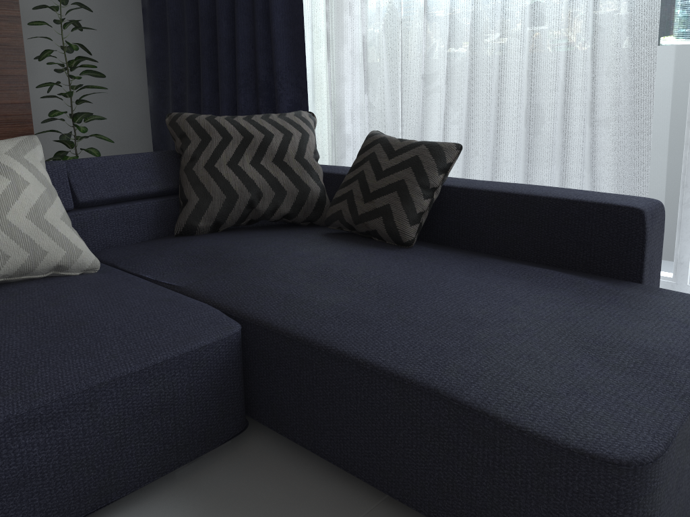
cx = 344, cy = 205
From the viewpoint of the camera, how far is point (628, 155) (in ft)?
7.16

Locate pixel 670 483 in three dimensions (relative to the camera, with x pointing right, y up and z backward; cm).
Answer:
(50, -43, -92)

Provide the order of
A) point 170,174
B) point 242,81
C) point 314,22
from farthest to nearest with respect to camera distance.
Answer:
point 242,81 → point 314,22 → point 170,174

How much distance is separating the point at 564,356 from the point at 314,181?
4.13 feet

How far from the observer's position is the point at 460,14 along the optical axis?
8.45ft

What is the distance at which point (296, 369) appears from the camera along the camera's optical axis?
129cm

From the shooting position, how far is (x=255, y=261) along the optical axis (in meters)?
1.70

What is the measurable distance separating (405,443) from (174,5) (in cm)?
346

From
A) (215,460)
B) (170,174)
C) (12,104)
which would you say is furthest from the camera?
(12,104)

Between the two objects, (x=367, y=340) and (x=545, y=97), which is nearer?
(x=367, y=340)

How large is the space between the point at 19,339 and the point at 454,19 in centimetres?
207

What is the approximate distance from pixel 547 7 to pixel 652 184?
2.57 feet

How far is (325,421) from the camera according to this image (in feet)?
4.10

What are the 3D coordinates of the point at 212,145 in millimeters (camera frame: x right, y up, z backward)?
(-482, 220, -2168)

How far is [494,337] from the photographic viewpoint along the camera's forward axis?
120cm

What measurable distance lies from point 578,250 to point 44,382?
1.36 metres

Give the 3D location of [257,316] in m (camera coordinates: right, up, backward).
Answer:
(-0.20, -0.26, -1.38)

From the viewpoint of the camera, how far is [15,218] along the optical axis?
157 centimetres

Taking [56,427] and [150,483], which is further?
[150,483]

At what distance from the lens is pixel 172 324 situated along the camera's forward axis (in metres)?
1.34

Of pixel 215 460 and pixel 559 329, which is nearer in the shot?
pixel 559 329

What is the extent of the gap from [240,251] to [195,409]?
0.62m

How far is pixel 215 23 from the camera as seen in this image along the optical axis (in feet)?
12.0
